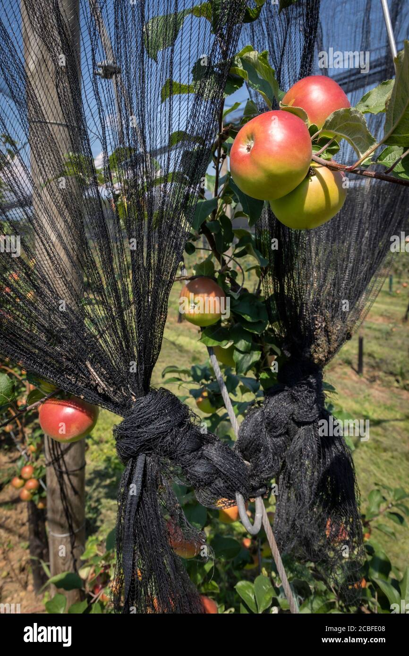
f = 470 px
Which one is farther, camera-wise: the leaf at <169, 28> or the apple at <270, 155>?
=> the leaf
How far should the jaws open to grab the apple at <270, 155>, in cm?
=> 7.8 centimeters
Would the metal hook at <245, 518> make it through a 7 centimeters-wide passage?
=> yes
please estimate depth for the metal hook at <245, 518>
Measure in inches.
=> 21.3 inches
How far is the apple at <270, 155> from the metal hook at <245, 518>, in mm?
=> 395 millimeters
